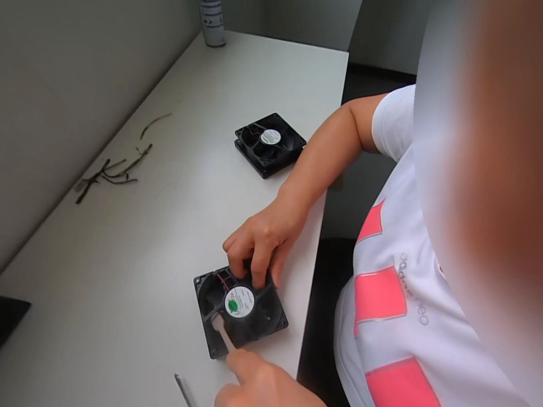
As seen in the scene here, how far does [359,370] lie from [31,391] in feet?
1.41

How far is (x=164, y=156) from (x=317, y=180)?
27.2 cm

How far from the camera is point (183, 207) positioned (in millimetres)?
394

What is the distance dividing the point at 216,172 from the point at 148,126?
16.8 centimetres

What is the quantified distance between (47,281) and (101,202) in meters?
0.13

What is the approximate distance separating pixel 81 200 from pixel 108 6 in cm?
57.4

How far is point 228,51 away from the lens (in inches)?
25.79

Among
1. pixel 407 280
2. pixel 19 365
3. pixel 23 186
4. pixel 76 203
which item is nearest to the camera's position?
pixel 407 280

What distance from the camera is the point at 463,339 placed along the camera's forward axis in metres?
0.18

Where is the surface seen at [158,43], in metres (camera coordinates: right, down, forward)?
(-0.354, -0.501, 0.747)

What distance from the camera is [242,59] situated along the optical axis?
0.69m

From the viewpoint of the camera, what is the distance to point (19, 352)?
11.63 inches

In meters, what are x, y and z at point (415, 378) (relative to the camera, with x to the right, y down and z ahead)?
(0.125, 0.152, 0.205)

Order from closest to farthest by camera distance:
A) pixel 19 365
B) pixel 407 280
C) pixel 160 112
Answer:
1. pixel 407 280
2. pixel 19 365
3. pixel 160 112

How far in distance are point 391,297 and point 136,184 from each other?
400 mm

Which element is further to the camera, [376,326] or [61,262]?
[61,262]

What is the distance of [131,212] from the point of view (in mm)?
380

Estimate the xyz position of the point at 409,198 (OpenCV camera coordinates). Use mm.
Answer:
(156, -5, 268)

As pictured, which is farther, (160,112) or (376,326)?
(160,112)

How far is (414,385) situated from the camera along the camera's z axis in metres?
0.20

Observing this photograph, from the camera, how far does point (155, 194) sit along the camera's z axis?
392mm

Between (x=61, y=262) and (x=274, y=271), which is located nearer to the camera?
(x=274, y=271)

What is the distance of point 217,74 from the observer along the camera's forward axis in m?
0.70
